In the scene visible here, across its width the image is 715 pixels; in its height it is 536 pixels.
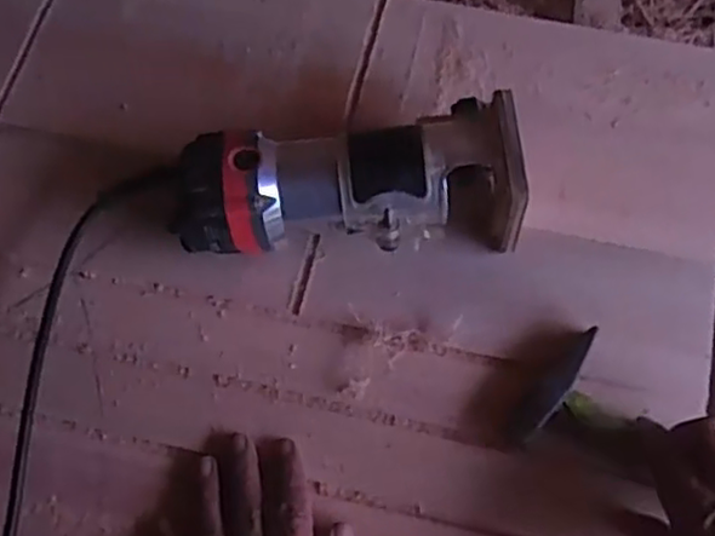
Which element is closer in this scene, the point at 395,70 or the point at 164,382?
the point at 164,382

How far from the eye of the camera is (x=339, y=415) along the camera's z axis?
1.759 ft

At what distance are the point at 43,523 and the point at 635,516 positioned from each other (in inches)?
14.19

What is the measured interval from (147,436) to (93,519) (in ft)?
0.193

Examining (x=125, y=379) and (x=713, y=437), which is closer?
(x=713, y=437)

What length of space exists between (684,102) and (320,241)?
0.292 metres

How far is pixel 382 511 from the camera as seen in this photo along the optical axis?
0.510 meters

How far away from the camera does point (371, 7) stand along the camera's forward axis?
65.8 cm

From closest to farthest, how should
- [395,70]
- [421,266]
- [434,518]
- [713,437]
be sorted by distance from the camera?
1. [713,437]
2. [434,518]
3. [421,266]
4. [395,70]

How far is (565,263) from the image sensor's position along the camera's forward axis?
0.562 m

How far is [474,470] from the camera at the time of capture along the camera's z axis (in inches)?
20.47

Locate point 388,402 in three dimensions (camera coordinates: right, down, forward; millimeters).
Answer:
(20, 87, 536)

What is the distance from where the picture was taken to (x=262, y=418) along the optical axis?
536mm

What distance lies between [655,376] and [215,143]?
1.051 ft

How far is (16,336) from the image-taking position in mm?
564

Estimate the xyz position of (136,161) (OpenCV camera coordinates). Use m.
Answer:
(-0.165, -0.079, 0.619)

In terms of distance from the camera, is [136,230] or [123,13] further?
[123,13]

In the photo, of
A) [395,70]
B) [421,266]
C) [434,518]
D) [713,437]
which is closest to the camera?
[713,437]

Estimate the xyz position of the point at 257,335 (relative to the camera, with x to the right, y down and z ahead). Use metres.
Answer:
(-0.067, 0.046, 0.557)

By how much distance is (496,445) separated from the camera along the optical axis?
0.522m

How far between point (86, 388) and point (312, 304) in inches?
6.22

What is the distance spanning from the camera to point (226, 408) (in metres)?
0.540

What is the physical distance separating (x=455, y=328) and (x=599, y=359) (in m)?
0.095
